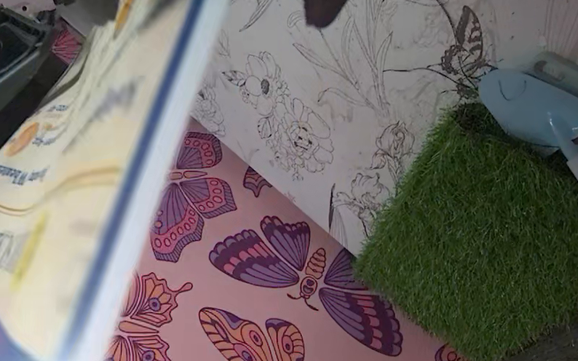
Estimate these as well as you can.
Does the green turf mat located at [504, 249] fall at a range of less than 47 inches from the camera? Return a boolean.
true
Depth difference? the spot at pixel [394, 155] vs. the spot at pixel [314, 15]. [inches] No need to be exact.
21
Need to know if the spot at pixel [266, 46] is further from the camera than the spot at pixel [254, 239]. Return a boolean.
false
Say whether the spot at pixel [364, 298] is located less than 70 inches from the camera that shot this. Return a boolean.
true
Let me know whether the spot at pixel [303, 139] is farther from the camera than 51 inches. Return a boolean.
false
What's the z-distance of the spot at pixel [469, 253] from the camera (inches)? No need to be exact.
24
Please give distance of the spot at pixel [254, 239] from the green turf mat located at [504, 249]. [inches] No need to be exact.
15
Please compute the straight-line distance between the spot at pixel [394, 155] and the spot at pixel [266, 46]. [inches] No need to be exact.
8
